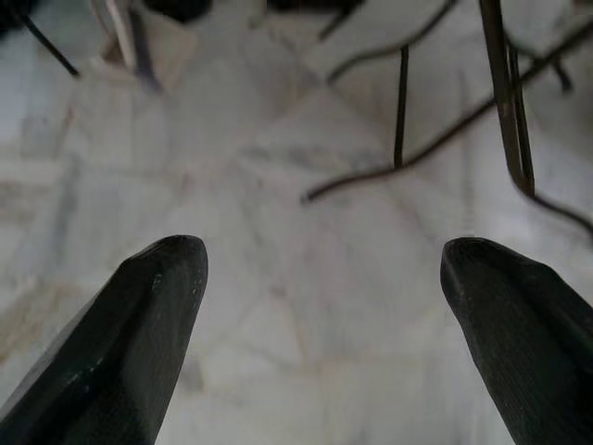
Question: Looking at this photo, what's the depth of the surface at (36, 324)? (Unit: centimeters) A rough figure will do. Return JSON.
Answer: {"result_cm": 81}

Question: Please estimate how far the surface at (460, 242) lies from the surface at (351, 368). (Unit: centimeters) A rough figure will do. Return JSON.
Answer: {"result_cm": 69}

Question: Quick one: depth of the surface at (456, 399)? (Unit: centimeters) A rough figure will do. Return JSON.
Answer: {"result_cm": 68}

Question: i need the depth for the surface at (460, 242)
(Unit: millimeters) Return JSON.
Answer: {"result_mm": 95}

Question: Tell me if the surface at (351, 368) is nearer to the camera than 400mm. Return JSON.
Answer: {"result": false}

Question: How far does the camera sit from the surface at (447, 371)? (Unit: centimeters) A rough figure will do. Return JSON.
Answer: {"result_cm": 71}

